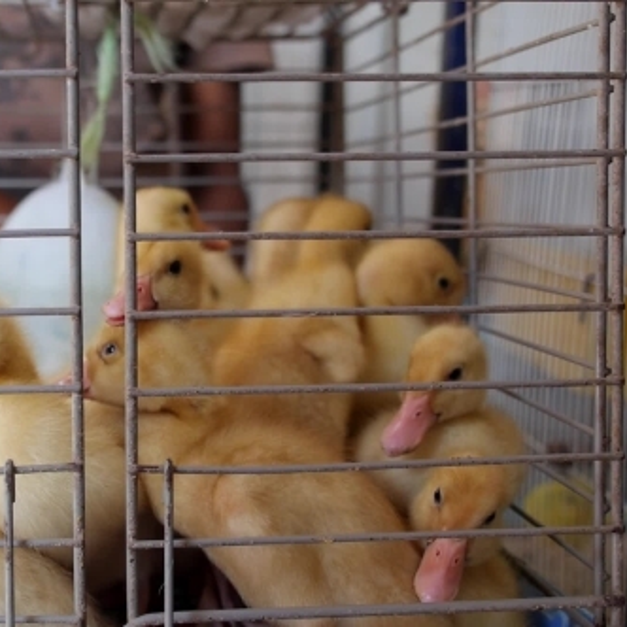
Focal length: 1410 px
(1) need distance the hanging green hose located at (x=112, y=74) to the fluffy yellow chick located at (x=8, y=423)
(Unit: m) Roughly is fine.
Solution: Around 0.24 meters.
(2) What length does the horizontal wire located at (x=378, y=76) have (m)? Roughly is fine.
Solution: Estimated 0.16 meters.
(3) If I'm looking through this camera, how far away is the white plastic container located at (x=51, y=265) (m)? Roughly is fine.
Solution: It's 0.66 meters away.
